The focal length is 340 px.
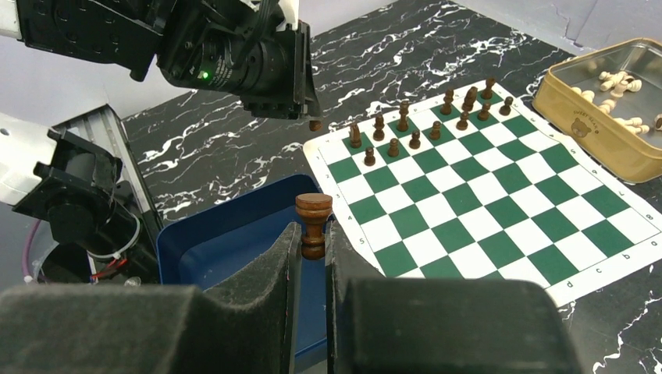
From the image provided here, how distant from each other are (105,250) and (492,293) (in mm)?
452

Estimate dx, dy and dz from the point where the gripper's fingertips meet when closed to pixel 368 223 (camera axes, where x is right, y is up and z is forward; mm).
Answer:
(52, -22, 260)

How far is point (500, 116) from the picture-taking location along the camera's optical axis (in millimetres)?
498

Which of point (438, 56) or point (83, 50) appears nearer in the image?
point (83, 50)

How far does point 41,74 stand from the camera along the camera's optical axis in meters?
0.523

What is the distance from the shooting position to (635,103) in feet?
1.565

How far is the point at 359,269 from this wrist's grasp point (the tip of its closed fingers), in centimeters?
6.2

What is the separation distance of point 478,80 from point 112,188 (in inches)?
21.40

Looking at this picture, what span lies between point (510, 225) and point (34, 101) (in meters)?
0.727

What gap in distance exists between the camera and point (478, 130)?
0.485 meters

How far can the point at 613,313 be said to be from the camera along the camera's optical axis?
1.057 ft

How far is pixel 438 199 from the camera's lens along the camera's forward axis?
1.376ft

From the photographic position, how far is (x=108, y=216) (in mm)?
365

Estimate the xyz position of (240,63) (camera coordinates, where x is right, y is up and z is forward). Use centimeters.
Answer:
(-7.5, 10.5, 27.9)

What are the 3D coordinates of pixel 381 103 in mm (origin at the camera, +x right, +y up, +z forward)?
(80, 140, 544)

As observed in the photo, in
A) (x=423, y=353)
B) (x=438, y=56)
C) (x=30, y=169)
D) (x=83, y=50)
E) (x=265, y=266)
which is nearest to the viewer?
(x=423, y=353)

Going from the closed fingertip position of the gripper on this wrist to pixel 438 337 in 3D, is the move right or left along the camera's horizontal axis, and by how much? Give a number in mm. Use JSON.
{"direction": "right", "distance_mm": 18}

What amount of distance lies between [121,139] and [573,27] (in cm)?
79.3

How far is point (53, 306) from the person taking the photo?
3.3 centimetres

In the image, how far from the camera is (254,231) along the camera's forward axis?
0.417 m

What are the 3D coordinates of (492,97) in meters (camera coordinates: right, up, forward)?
(0.250, 0.145, 0.525)

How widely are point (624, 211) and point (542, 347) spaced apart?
0.477 m

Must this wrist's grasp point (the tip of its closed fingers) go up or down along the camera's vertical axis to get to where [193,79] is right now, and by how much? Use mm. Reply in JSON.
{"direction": "up", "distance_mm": 104}

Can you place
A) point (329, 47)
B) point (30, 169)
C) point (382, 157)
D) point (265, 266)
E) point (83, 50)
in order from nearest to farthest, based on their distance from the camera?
point (265, 266) < point (83, 50) < point (30, 169) < point (382, 157) < point (329, 47)

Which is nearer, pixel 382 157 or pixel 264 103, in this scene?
pixel 264 103

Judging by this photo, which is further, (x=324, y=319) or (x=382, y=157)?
(x=382, y=157)

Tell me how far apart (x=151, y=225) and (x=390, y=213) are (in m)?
0.313
